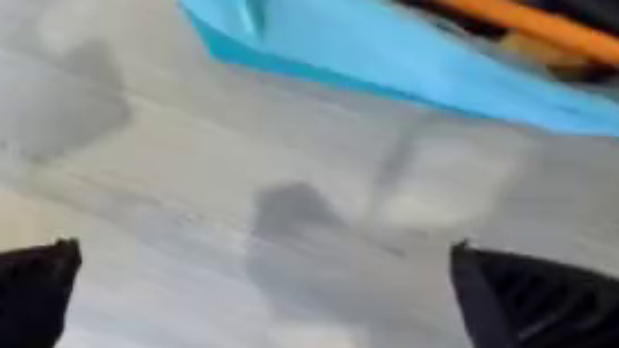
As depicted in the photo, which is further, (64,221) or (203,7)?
(64,221)

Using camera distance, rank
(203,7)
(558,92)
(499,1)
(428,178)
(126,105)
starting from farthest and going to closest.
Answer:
(126,105) → (428,178) → (203,7) → (499,1) → (558,92)

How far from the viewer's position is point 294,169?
0.39 meters

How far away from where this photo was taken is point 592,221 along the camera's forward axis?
36.5 cm

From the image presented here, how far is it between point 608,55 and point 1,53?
28.5 centimetres

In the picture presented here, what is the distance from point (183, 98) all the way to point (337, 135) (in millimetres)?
77

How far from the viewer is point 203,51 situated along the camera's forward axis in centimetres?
39.3

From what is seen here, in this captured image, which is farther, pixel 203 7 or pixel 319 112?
pixel 319 112

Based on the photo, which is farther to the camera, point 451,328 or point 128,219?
point 128,219

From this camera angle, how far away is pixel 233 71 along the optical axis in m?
0.39

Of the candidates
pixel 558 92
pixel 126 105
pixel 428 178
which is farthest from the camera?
pixel 126 105

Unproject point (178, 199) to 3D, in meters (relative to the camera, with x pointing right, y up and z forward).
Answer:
(-0.064, -0.012, 0.402)

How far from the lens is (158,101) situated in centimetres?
40.0

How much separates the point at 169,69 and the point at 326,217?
103mm

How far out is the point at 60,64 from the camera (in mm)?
409

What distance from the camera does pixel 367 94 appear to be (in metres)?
0.38

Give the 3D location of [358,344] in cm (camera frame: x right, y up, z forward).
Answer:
(2.2, -8.0, 39.0)

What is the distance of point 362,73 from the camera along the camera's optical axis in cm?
34.9

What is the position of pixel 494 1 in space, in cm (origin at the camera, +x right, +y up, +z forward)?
(7.0, 6.6, 32.2)

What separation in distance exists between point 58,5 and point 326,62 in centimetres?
14.7

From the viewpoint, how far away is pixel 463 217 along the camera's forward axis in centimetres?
37.6

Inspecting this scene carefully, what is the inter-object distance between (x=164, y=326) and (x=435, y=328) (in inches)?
5.18
